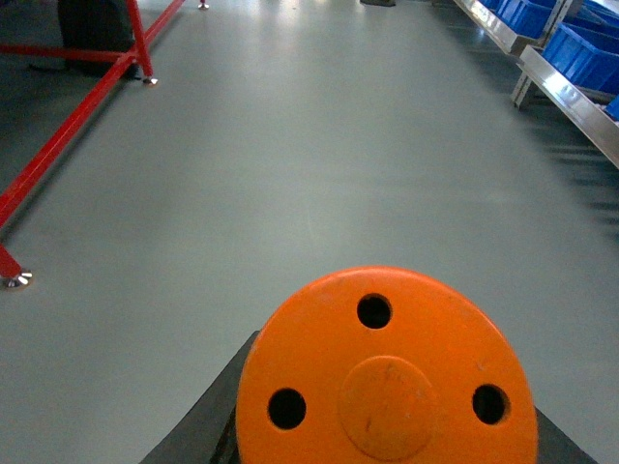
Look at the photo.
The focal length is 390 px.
Does the gap between the lens and the point at x=431, y=449 exceed 1 in?
Yes
how far away is the point at x=446, y=310 from the camera in this shot
2.6 in
Q: distance between the point at x=262, y=418 and the point at x=369, y=360?
0.8 in
Find the depth of the point at x=262, y=418.
2.6 in
Can you tell me which is farther away, the point at x=581, y=41 or the point at x=507, y=373?
The point at x=581, y=41
How far away from the viewer does the point at x=431, y=424 sit?
2.5 in
Can you estimate how far the point at x=431, y=449 is from the point at x=446, y=310?
0.9 in
